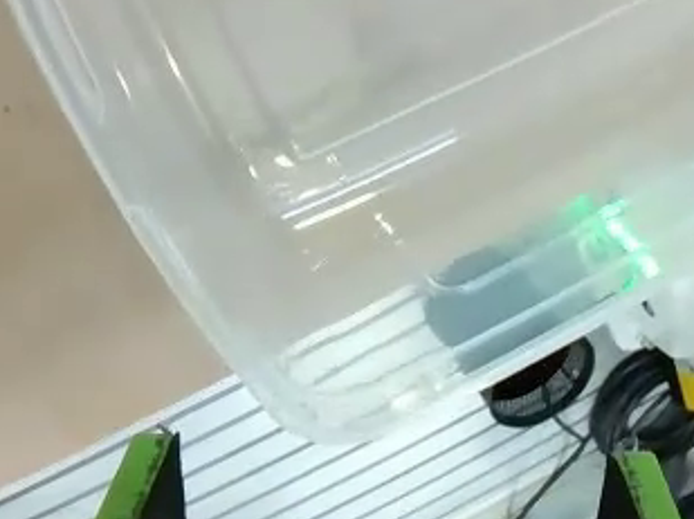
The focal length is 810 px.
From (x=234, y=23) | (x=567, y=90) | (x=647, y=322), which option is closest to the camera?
(x=234, y=23)

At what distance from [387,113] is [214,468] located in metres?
0.371

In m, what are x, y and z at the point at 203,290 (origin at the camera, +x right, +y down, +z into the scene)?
(-0.038, 0.008, 0.213)

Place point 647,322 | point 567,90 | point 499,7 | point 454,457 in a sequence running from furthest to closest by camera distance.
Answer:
point 454,457 → point 647,322 → point 567,90 → point 499,7

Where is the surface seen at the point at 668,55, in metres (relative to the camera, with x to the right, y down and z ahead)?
(0.149, -0.095, 0.350)

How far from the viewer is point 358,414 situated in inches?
10.21

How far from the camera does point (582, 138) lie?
36.0cm

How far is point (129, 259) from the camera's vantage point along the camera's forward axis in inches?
12.25

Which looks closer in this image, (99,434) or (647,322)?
(99,434)

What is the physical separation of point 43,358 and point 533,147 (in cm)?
22.9

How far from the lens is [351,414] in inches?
10.22

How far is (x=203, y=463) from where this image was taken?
58.8cm

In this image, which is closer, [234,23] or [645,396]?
[234,23]

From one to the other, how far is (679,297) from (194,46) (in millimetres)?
383

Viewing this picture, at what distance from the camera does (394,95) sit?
313mm

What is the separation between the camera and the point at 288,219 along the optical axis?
1.068ft

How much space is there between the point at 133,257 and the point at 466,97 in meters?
0.147

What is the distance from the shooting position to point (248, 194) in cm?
31.2

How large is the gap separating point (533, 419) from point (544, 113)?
0.265 meters

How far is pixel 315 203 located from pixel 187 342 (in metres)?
0.082

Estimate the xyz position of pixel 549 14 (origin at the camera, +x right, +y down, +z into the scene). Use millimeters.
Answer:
(83, -100, 316)

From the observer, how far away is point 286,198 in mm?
321

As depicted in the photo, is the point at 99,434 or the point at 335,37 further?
the point at 99,434
